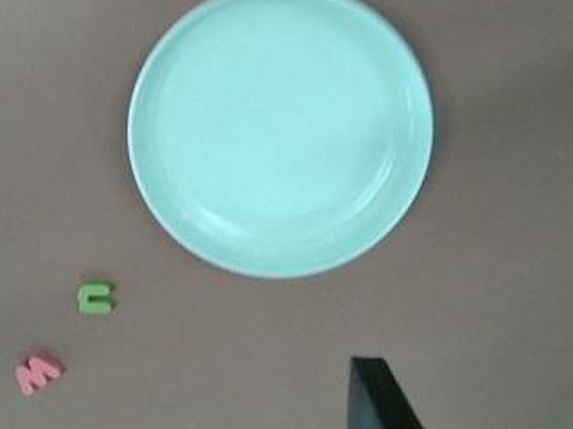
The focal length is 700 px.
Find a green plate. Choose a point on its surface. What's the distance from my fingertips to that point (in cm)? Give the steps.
Where the fingertips would meet: pixel (150, 372), depth ≈ 16.4 cm
Green plate: pixel (282, 128), depth ≈ 47.4 cm
Forward = object depth - fingertip depth = 47.4 - 16.4 = 31.0 cm
Right of the fingertips ≈ 6.9 cm
Down from the fingertips ≈ -5.4 cm
Total distance = √(forward² + right² + down²) = √(31.0² + 6.9² + (-5.4)²) = 32.2 cm
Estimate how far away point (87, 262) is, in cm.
51.7
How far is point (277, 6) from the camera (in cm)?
44.8
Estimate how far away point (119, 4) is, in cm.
46.6
